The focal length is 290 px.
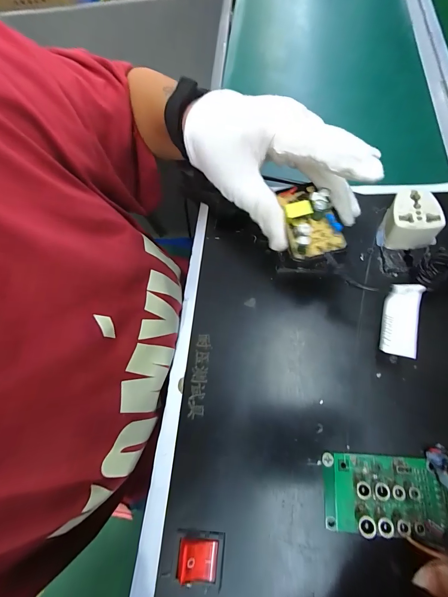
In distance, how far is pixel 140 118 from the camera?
0.33 m

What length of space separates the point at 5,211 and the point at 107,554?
3.188ft

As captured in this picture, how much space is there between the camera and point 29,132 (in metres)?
0.20

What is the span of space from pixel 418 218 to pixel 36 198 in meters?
0.26

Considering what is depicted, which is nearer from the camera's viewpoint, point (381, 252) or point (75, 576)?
point (381, 252)

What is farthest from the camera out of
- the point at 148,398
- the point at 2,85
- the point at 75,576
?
the point at 75,576

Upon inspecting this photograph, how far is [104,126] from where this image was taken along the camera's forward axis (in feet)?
0.86

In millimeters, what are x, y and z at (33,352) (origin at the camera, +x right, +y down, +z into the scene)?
(-113, 31, 198)

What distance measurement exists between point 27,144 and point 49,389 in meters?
0.16

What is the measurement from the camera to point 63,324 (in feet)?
0.70

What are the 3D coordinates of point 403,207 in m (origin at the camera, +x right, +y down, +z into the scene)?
(0.139, -0.070, 0.203)

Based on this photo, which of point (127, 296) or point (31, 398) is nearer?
point (31, 398)

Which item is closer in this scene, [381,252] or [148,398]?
[381,252]

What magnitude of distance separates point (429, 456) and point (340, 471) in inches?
2.20

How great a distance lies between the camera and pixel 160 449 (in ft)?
0.90

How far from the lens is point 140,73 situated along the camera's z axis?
11.82 inches

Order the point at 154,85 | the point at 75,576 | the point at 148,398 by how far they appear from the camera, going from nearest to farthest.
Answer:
the point at 148,398, the point at 154,85, the point at 75,576

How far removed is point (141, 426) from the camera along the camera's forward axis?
0.26 meters

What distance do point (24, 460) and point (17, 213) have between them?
5.69 inches

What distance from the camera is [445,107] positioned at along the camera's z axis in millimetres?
334

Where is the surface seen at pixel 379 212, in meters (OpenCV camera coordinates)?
(0.144, -0.080, 0.243)

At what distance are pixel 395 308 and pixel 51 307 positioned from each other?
0.22 m

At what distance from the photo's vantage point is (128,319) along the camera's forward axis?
0.25 metres
